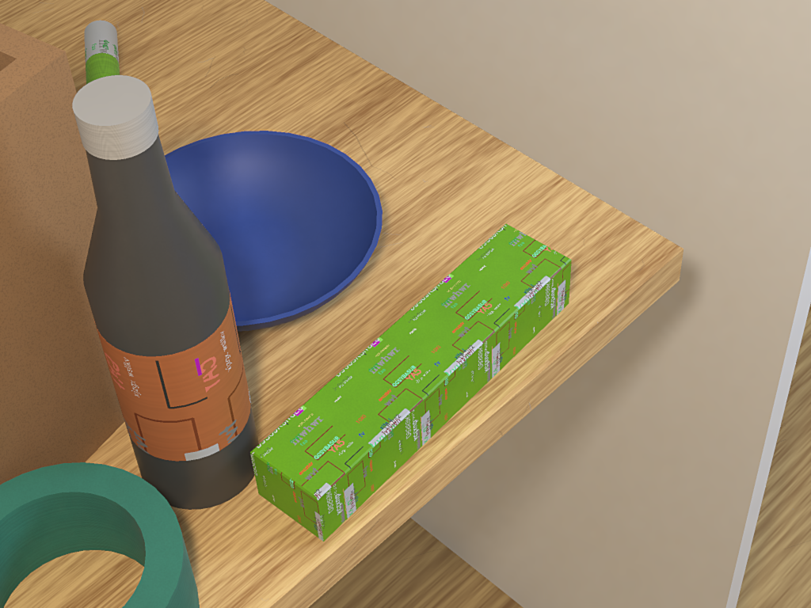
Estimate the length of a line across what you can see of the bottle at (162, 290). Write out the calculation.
Physical size: about 5.8 cm
Endpoints: (92, 311), (225, 272)
Size in pixels = sqrt((225 - 92)^2 + (311 - 272)^2) = 139 px
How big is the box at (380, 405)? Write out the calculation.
Physical size: about 19.8 cm
Endpoints: (276, 507), (546, 245)
Size in pixels = sqrt((546 - 276)^2 + (507 - 245)^2) = 376 px
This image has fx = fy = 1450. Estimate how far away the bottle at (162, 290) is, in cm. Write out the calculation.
Depth = focal length * physical size / size in pixels = 1450 * 5.8 / 139 = 60.5 cm
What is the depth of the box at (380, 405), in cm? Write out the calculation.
Depth = focal length * physical size / size in pixels = 1450 * 19.8 / 376 = 76.4 cm
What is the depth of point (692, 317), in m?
1.071
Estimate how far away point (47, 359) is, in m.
0.665
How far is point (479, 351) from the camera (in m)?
0.723
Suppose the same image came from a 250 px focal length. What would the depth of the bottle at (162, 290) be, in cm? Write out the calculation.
Depth = focal length * physical size / size in pixels = 250 * 5.8 / 139 = 10.4 cm
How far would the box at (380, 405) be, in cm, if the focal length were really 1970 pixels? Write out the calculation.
Depth = focal length * physical size / size in pixels = 1970 * 19.8 / 376 = 103.7 cm
